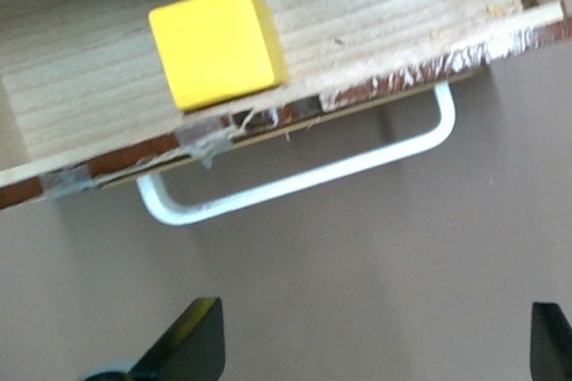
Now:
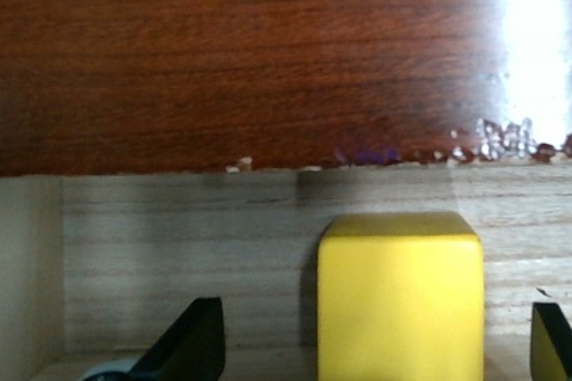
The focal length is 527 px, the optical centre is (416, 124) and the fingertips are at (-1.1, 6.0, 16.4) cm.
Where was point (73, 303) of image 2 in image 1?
[21, 110]
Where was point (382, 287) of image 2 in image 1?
[193, 29]
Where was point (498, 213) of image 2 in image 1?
out of view
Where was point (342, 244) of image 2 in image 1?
[160, 10]
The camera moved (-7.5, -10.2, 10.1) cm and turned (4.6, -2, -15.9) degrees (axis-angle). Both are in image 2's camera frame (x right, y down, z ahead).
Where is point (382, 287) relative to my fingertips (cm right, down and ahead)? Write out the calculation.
In image 1: (193, 29)
Lens distortion: small
Corrected for the turn = (193, 29) rotated by (-4.6, 2, 15.9) degrees = (245, 19)
Disparity in y = 19 - 287 = -268 px
Pixels from centre = 19 - 124 = -105 px
Depth = (focal length * move down - pixels from centre * move ahead) / disparity = (527 * (-10.2) - (-105) * 10.1) / (-268) = (-5375.4 - (-1060.5)) / (-268) = -4314.9 / (-268) = 16.1 cm
Right of the camera = (x - centre x) * depth / focal length = (382 - 416) * 16.1 / 527 = -1.0 cm
Down from the camera = (y - centre y) * depth / focal length = (287 - 124) * 16.1 / 527 = 5.0 cm
From the fingertips = (right, down, depth) - fingertips = (-1.0, 5.0, 16.1) - (-1.1, 6.0, 16.4) = (0.1, -1.0, -0.3) cm
Would the fingertips close on that exact spot? yes
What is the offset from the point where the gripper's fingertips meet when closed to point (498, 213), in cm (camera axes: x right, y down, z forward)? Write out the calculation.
In image 1: out of view, so can't triangulate
Depth ~ 21.4 cm
Right of the camera = (x - centre x) * depth / focal length = (498 - 416) * 21.4 / 527 = 3.3 cm
Down from the camera = (y - centre y) * depth / focal length = (213 - 124) * 21.4 / 527 = 3.6 cm
From the fingertips = (right, down, depth) - fingertips = (3.3, 3.6, 21.4) - (-1.1, 6.0, 16.4) = (4.4, -2.4, 5.0) cm
Would the fingertips close on that exact spot? no
